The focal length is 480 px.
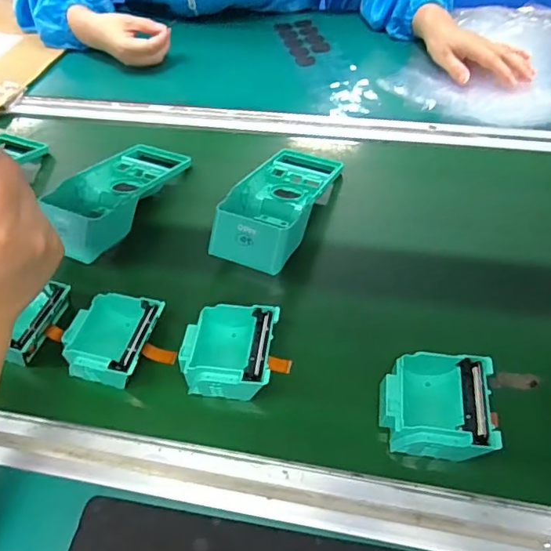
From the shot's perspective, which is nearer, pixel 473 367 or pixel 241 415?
pixel 473 367

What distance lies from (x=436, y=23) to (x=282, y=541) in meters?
0.678

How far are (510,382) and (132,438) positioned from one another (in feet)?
1.045

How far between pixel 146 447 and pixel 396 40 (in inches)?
26.79

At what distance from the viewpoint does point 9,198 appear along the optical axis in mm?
305

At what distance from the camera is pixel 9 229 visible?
30.5 centimetres

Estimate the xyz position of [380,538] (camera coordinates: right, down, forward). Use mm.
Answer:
(72, 181, 331)

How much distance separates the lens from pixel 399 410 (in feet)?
1.198

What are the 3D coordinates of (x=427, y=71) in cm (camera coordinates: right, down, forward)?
(21.6, -28.9, 68.6)

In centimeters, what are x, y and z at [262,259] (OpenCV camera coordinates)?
(-1.2, -1.6, 46.2)

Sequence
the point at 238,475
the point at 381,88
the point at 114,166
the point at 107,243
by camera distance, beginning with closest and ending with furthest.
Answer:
the point at 238,475
the point at 107,243
the point at 114,166
the point at 381,88

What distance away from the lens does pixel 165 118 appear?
2.150 feet

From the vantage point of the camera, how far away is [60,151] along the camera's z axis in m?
0.635

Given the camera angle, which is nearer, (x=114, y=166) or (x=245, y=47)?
(x=114, y=166)

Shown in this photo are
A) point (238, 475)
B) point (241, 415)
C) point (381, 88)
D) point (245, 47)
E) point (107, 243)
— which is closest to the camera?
point (238, 475)

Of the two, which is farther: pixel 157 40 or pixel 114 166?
pixel 157 40

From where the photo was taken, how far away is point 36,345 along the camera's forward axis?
44.7cm

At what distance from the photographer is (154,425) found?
428 mm

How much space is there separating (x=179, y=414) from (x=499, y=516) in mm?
265

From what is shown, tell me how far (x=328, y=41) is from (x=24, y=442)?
2.221 ft

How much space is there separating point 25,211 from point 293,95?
0.466m

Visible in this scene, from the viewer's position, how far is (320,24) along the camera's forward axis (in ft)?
2.572

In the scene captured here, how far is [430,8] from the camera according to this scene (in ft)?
2.279
